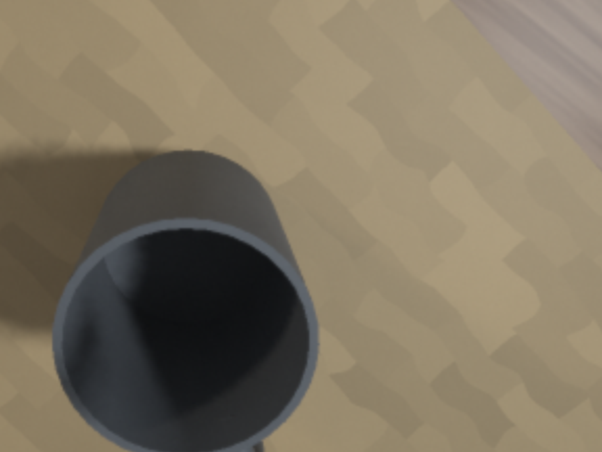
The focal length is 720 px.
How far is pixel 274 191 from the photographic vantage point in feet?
1.04

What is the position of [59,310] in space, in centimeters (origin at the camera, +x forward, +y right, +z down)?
(21.1, -7.3, 2.6)

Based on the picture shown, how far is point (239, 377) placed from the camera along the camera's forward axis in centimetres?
27.1

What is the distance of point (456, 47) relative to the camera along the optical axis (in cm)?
31.1

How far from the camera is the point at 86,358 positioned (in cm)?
24.2

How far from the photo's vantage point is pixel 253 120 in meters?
0.31

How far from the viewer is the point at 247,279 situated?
324 millimetres

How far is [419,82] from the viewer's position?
31.3 centimetres

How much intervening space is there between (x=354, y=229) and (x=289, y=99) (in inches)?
2.59

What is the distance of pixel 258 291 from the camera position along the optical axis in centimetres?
32.3

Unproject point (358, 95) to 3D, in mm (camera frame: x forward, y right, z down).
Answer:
(311, 24, -56)

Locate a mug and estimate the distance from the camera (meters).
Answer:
[187, 317], 0.325 meters
